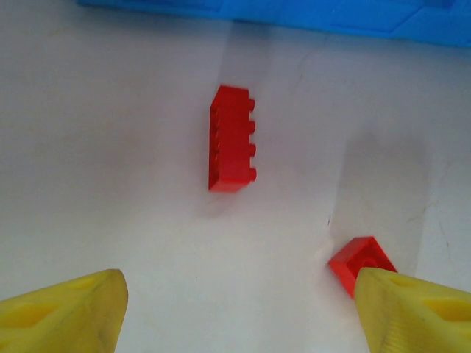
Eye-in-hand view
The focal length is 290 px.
Which edge of the image, right or left, should be trimmed inward to remove the small red brick at 362,261 while keeping the long red brick at 232,149?
1. right
2. left
1

Someone behind the camera is looking at the small red brick at 362,261. Which way should they turn their head to see the long red brick at 232,149, left or right?
1. right
2. left
2

